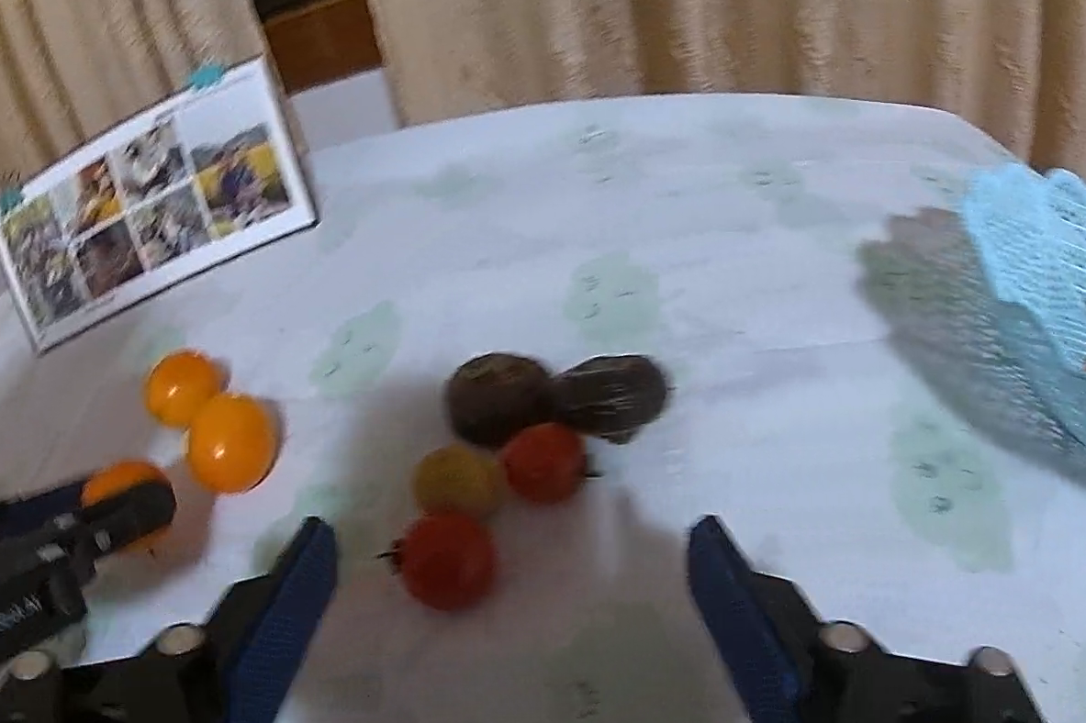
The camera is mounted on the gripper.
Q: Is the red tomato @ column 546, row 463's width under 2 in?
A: Yes.
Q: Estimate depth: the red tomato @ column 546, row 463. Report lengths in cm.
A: 17.1 cm.
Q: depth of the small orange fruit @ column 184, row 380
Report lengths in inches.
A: 9.5 in.
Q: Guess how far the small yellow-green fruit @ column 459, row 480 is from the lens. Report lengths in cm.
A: 17.2 cm.
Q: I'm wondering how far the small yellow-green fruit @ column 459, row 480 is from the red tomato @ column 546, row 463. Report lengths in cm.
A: 2.7 cm.
